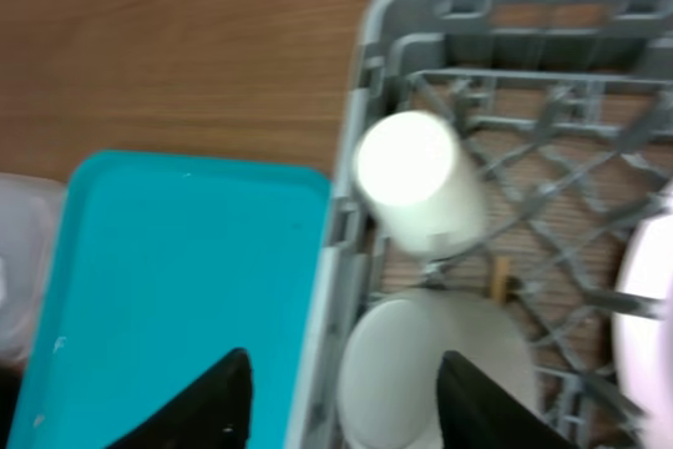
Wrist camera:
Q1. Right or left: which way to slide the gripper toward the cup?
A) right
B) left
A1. A)

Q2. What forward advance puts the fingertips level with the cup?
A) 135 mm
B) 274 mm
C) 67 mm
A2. A)

